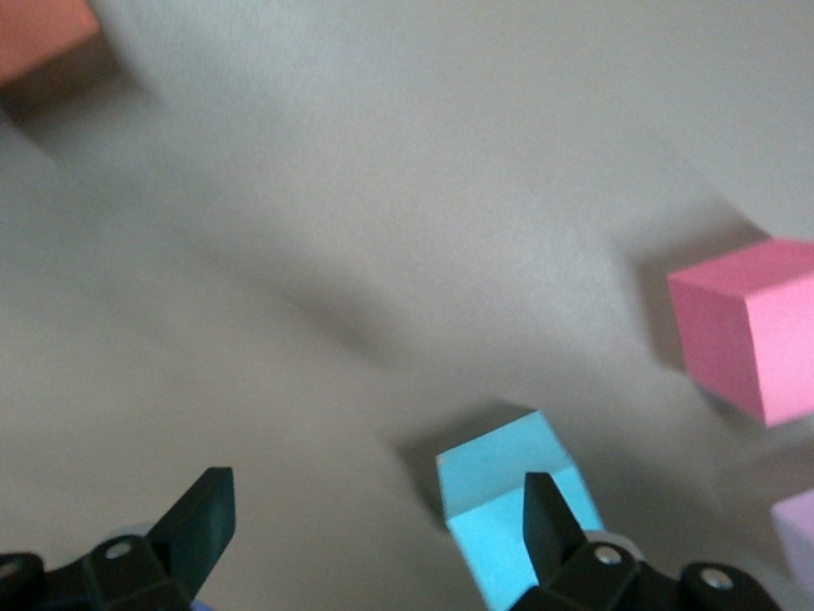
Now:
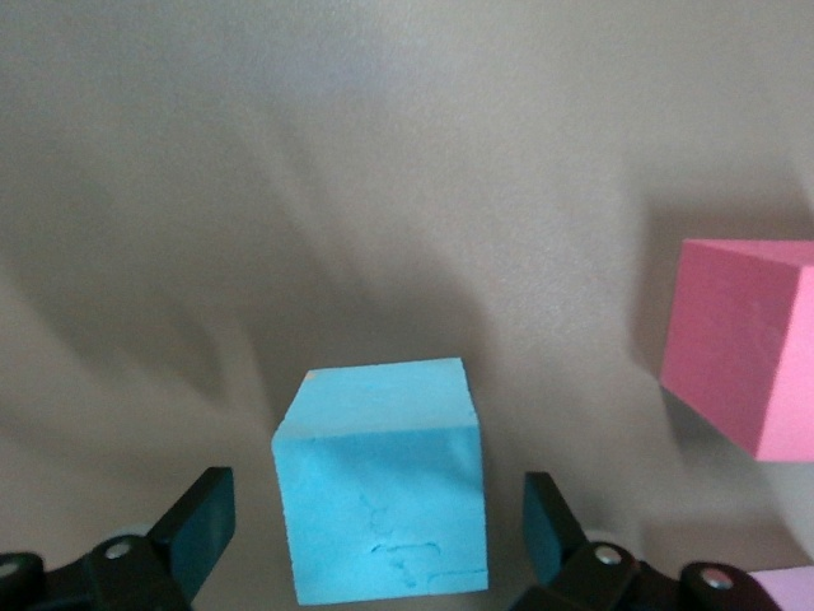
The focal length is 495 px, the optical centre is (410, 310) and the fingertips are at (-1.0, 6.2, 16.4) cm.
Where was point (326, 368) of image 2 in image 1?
[449, 449]
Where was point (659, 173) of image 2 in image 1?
[632, 237]
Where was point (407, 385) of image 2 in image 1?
[510, 449]
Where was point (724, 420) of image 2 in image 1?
[738, 403]
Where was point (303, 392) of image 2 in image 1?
[445, 475]
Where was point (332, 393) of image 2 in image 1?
[465, 470]
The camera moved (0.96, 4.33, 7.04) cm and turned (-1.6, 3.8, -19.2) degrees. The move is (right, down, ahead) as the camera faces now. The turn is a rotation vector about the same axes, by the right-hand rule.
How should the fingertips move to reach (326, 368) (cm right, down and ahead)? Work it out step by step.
In image 1: (449, 449)
Lens distortion: small
Without the rotation = (449, 449) rotated by (1.6, -3.8, 19.2) degrees = (371, 434)
Shift in y = 434 - 368 = 66 px
Pixels from centre = 434 - 310 = 124 px
Depth = (focal length · move down - pixels from centre · move ahead) / shift = (495 · 4.33 - 124 · 7.04) / 66 = (2143.35 - 872.96) / 66 = 1270.39 / 66 = 19.2 cm
Right of the camera = (x - centre x) · depth / focal length = (326 - 410) · 19.2 / 495 = -3.3 cm
Down from the camera = (y - centre y) · depth / focal length = (368 - 310) · 19.2 / 495 = 2.2 cm
From the fingertips = (right, down, depth) - fingertips = (-3.3, 2.2, 19.2) - (-1.0, 6.2, 16.4) = (-2.3, -4.0, 2.8) cm
Between the fingers? no
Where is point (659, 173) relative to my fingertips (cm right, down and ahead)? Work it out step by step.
In image 1: (632, 237)
Lens distortion: small
Without the rotation = (632, 237) rotated by (1.6, -3.8, 19.2) degrees = (608, 295)
Shift in y = 295 - 173 = 122 px
Pixels from centre = 295 - 310 = -15 px
Depth = (focal length · move down - pixels from centre · move ahead) / shift = (495 · 4.33 - (-15) · 7.04) / 122 = (2143.35 - (-105.6)) / 122 = 2248.95 / 122 = 18.4 cm
Right of the camera = (x - centre x) · depth / focal length = (659 - 410) · 18.4 / 495 = 9.3 cm
Down from the camera = (y - centre y) · depth / focal length = (173 - 310) · 18.4 / 495 = -5.1 cm
From the fingertips = (right, down, depth) - fingertips = (9.3, -5.1, 18.4) - (-1.0, 6.2, 16.4) = (10.3, -11.3, 2.0) cm
Between the fingers? no
